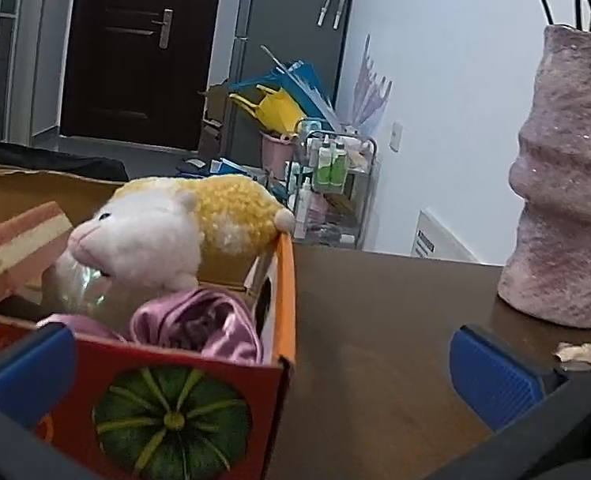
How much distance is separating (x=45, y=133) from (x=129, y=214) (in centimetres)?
463.4

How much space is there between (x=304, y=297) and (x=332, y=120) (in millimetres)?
1920

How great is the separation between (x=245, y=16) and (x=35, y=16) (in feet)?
5.771

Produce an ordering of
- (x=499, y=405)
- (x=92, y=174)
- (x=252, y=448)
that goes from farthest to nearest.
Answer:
(x=92, y=174) > (x=252, y=448) > (x=499, y=405)

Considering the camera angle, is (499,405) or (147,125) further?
(147,125)

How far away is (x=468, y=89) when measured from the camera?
1.288 metres

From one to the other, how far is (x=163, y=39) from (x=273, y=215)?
4508 millimetres

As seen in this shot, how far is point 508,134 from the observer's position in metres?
1.076

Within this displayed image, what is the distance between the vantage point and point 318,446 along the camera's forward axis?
27.7 cm

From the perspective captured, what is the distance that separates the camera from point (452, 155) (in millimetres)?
1356

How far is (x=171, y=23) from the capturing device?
4398 millimetres

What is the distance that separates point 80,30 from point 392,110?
343.3cm

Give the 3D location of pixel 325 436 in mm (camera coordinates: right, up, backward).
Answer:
(16, -100, -286)

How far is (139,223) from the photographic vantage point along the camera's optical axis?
0.265 meters

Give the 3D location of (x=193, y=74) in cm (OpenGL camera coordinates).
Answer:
(-81.2, 132.3, -454.9)

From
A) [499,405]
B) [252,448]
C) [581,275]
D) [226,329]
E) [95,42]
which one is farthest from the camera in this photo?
[95,42]

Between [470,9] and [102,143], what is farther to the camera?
[102,143]

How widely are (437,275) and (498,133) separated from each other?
0.687 m

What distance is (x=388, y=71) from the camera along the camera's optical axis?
200.3 centimetres

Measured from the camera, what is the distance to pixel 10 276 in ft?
0.860

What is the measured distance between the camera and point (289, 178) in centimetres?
235.9

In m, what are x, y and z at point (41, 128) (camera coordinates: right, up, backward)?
(-1.999, 0.859, -4.277)

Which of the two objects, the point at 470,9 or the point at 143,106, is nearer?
the point at 470,9
